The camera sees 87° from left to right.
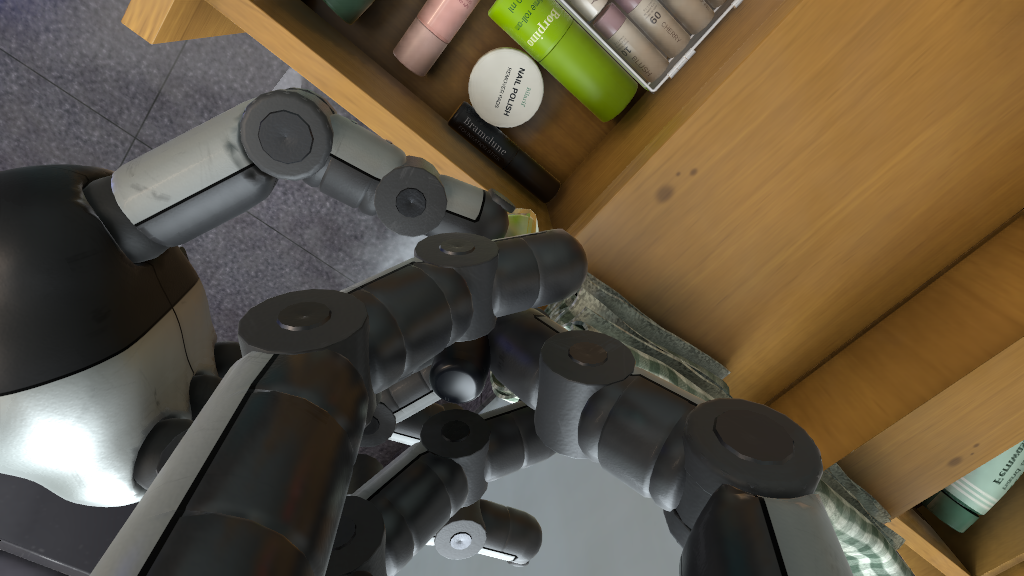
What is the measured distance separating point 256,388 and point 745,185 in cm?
26.7

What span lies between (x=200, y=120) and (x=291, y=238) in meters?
0.236

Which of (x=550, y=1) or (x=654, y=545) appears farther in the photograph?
(x=654, y=545)

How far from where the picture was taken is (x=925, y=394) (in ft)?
0.888

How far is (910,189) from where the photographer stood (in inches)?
10.97

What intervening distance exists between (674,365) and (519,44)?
0.701ft

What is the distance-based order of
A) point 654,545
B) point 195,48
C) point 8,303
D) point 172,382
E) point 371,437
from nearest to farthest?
point 8,303
point 172,382
point 371,437
point 654,545
point 195,48

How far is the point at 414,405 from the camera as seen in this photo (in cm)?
17.0

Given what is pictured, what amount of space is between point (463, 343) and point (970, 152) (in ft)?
0.969

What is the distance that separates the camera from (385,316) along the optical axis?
0.082 m

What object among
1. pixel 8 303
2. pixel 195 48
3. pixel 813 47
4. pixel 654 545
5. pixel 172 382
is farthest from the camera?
pixel 195 48

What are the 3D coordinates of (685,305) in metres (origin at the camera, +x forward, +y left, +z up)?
(0.307, -0.099, -0.010)

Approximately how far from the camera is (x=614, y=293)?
29.8 cm

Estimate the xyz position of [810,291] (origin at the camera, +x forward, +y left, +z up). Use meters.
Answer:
(0.305, -0.169, -0.002)

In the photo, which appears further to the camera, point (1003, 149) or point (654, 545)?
point (654, 545)

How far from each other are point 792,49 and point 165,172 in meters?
0.254

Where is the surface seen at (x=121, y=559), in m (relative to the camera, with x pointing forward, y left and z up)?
(0.044, 0.032, -0.022)

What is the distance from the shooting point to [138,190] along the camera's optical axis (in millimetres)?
132

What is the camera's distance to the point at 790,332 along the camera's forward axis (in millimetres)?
318

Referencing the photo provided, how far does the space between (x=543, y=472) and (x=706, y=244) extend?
547mm

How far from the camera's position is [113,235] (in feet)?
0.441

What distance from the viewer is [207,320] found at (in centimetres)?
17.8

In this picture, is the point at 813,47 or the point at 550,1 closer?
the point at 813,47
